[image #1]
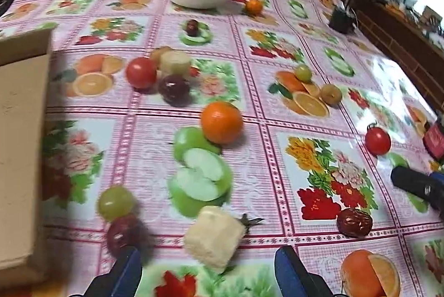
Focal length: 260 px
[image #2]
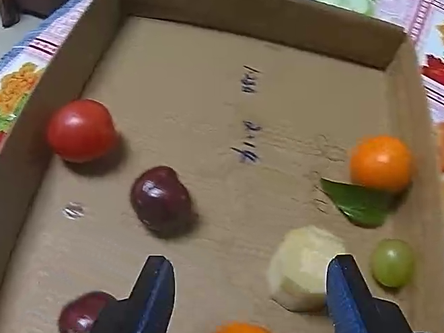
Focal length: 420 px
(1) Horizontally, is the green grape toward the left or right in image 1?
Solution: left
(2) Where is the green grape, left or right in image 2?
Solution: right
